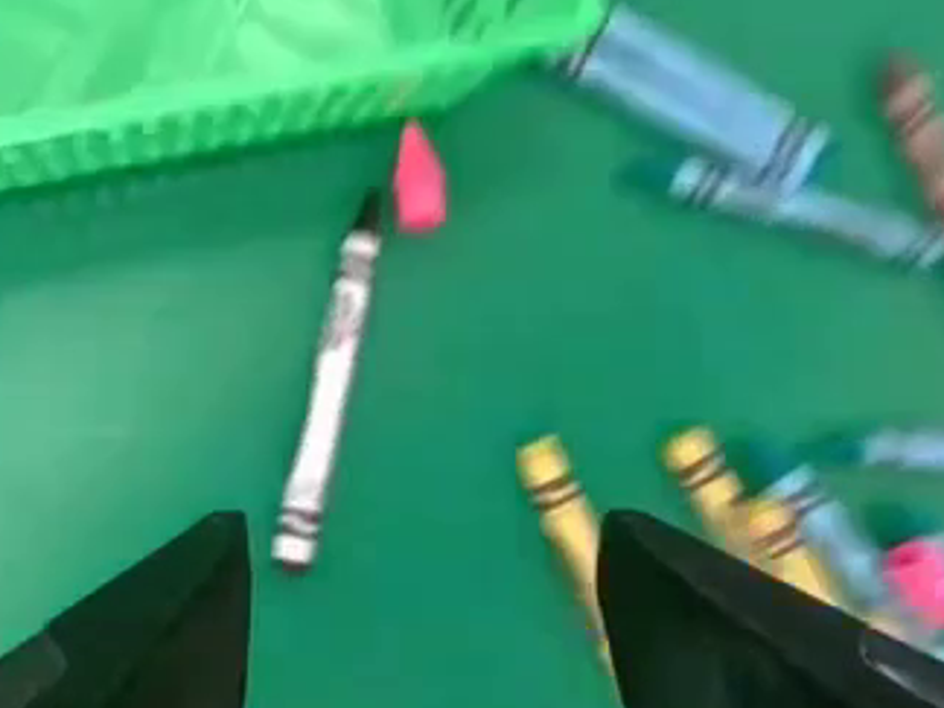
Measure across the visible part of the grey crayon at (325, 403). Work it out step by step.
Physical span ~ 9.0 cm
Edge pixels: (289, 570), (372, 194)
Apparent span = sqrt((372 - 289)**2 + (570 - 194)**2) = 385 px
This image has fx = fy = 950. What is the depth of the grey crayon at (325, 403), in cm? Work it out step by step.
Depth = focal length * physical span / apparent span = 950 * 9.0 / 385 = 22.2 cm
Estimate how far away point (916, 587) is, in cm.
24.1
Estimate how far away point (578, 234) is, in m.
0.24
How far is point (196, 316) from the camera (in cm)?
21.7
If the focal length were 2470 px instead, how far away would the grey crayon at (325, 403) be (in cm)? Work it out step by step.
Depth = focal length * physical span / apparent span = 2470 * 9.0 / 385 = 57.7 cm
